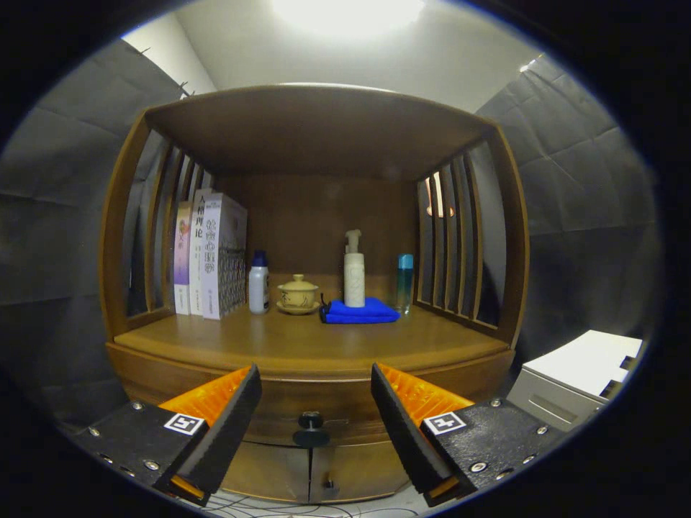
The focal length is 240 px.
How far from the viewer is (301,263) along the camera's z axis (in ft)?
1.800

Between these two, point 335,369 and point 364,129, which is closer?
point 335,369

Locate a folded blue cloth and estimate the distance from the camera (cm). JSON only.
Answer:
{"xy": [360, 311], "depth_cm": 41.0}

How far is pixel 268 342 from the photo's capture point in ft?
0.925

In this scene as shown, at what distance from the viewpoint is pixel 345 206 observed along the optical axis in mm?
568

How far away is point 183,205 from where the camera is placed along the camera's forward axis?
1.124 ft

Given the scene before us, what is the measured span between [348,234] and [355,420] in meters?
0.400

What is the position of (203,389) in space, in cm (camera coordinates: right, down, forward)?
(-7.4, 8.1, 9.1)

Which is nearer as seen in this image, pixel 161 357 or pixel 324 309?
pixel 161 357

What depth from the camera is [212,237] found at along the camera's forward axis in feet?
1.134

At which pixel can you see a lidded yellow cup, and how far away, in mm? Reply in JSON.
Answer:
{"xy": [299, 293], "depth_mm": 426}

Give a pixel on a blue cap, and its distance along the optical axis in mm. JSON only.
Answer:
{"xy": [260, 259], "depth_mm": 420}

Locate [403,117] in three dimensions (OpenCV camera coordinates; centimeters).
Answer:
(9.4, -24.1, 28.4)

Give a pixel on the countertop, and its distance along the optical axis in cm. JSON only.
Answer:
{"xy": [309, 344], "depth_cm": 28.8}

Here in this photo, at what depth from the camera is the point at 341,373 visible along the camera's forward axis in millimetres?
214

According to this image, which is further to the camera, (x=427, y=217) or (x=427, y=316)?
(x=427, y=217)

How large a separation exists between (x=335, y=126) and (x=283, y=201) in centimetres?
27.1

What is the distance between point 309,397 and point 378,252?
44.2cm

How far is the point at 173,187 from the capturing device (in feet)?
1.036

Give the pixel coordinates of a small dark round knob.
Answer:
(311, 423)

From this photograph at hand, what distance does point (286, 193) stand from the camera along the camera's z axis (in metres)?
0.544

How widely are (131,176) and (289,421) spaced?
0.400 m

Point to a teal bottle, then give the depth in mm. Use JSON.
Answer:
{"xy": [404, 282], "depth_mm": 492}
